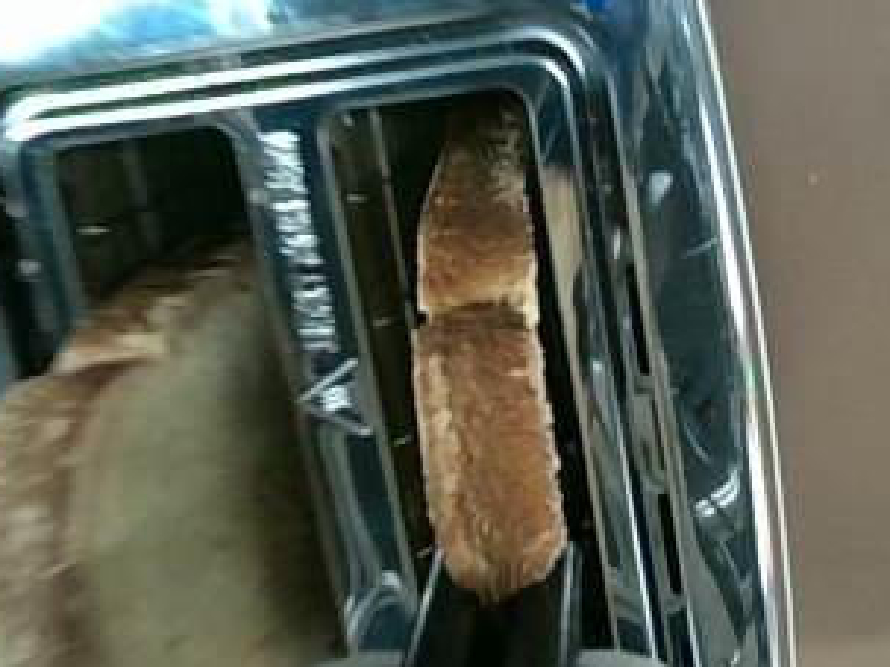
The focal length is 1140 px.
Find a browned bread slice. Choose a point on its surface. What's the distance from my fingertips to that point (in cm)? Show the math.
Where the fingertips would meet: at (507, 607), depth: about 16.4 cm
Browned bread slice: at (491, 374), depth: about 15.4 cm
Ahead = object depth - fingertip depth = 15.4 - 16.4 = -1.0 cm
Right of the fingertips: about -0.2 cm
Down from the fingertips: about -3.5 cm
Straight-line distance = sqrt(ahead^2 + right^2 + down^2) = sqrt((-1.0)^2 + (-0.2)^2 + (-3.5)^2) = 3.6 cm
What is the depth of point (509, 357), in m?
0.157
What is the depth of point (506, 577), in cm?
14.6
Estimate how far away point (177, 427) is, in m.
0.199
